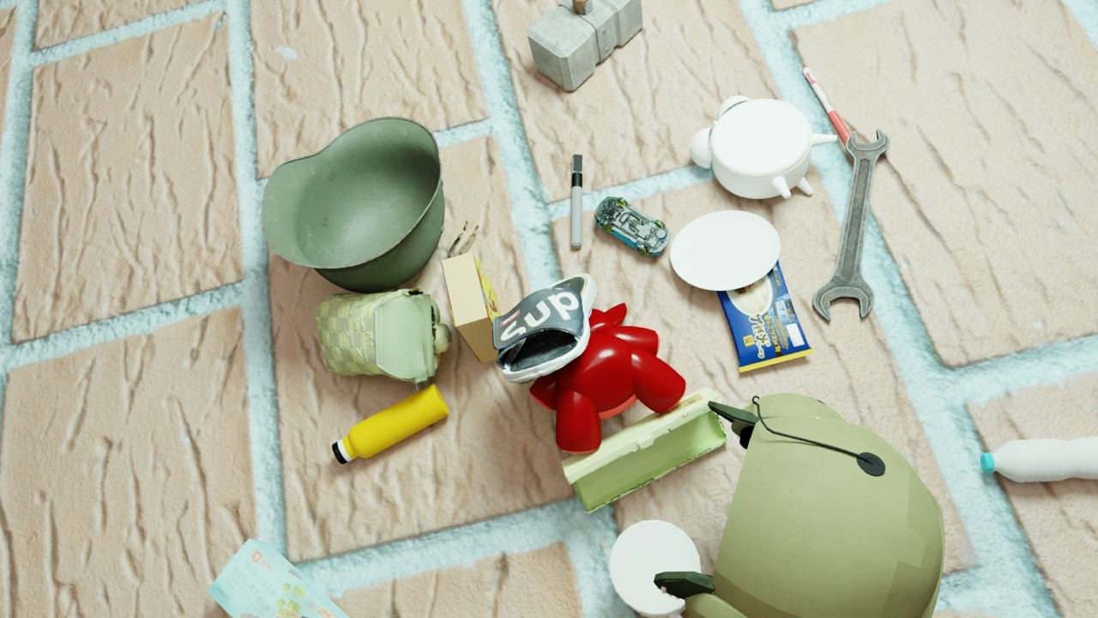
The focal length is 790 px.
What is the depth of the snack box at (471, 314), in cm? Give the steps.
Edges: (460, 254), (488, 363)
Real size: about 13.7 cm
Size in pixels = sqrt((488 - 460)^2 + (363 - 254)^2) = 113 px
Depth = focal length * real size / size in pixels = 790 * 13.7 / 113 = 95.8 cm
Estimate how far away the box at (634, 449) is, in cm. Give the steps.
Edges: (565, 476), (719, 397)
Real size: about 19.1 cm
Size in pixels = sqrt((719 - 565)^2 + (476 - 397)^2) = 173 px
Depth = focal length * real size / size in pixels = 790 * 19.1 / 173 = 87.2 cm
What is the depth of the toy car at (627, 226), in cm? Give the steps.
Edges: (598, 205), (666, 247)
Real size: about 10.3 cm
Size in pixels = sqrt((666 - 598)^2 + (247 - 205)^2) = 80 px
Depth = focal length * real size / size in pixels = 790 * 10.3 / 80 = 101.7 cm
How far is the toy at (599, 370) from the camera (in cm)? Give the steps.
Edges: (537, 402), (658, 336)
Real size: about 15.9 cm
Size in pixels = sqrt((658 - 537)^2 + (402 - 336)^2) = 138 px
Depth = focal length * real size / size in pixels = 790 * 15.9 / 138 = 91.0 cm
